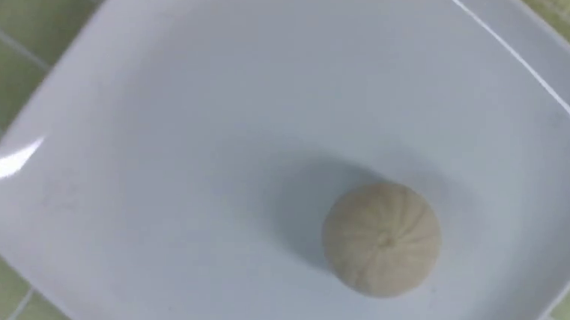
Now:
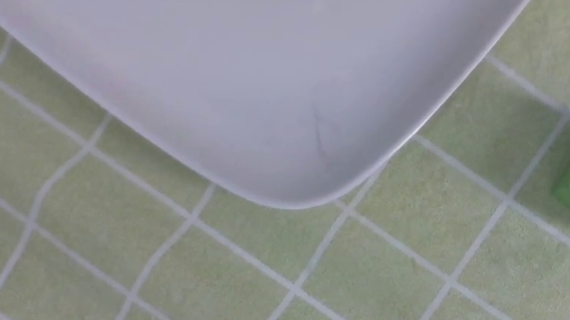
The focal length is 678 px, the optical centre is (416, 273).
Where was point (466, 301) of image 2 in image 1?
out of view
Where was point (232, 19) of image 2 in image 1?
out of view
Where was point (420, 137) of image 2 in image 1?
out of view
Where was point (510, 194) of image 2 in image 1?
out of view
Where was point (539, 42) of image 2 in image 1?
out of view
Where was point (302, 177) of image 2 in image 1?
out of view
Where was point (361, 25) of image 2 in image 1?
out of view
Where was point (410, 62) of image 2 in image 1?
out of view
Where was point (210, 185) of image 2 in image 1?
out of view
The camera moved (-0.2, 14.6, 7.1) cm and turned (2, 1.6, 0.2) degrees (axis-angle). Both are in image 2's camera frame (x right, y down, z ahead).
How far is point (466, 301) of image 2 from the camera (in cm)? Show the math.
In image 1: out of view, so can't triangulate
Estimated depth: about 26.8 cm
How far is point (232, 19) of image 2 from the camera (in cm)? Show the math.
In image 1: out of view, so can't triangulate
Estimated depth: about 26.1 cm
